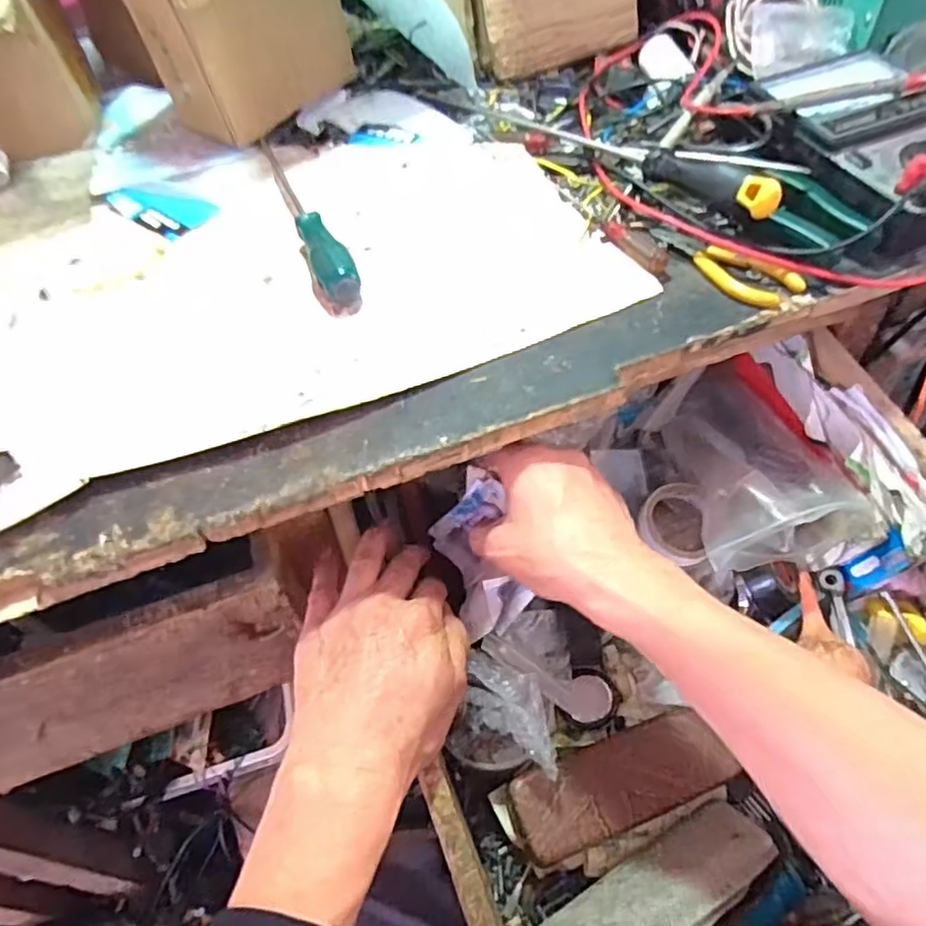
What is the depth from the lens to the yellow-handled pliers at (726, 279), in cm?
43.3
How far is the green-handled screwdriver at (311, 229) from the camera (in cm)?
50.4
